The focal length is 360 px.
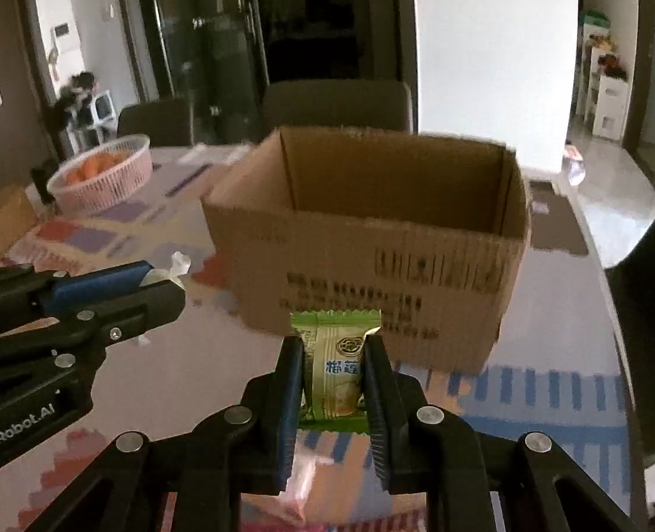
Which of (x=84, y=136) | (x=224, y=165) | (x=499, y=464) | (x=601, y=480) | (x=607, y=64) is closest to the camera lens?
(x=499, y=464)

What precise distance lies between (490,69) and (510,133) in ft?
0.86

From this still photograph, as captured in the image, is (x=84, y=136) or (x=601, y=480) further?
(x=84, y=136)

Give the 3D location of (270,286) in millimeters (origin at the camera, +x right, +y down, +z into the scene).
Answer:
(-46, 17, 294)

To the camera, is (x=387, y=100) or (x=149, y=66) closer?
(x=387, y=100)

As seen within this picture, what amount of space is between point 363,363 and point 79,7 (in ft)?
8.72

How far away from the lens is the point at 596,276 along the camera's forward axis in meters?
0.35

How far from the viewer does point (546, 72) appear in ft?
3.25

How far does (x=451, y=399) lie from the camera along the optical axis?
0.28m

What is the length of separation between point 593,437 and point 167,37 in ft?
7.38

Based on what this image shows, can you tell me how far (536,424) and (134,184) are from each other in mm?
757

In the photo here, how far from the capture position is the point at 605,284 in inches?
13.24

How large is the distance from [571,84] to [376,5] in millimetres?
844

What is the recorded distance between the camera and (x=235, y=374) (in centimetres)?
31.8

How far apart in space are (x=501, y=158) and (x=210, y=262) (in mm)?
359

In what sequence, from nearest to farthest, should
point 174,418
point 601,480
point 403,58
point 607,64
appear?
point 601,480, point 174,418, point 403,58, point 607,64

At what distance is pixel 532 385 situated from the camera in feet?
0.88

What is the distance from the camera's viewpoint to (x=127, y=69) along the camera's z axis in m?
1.65

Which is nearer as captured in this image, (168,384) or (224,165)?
(168,384)

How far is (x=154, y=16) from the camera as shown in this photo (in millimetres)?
1469

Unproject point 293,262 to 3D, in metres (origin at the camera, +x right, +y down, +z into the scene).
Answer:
(-0.025, -0.002, 0.263)

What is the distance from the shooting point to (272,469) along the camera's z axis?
0.206ft

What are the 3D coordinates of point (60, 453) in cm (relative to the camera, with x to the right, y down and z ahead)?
(-25.9, 18.6, 24.5)
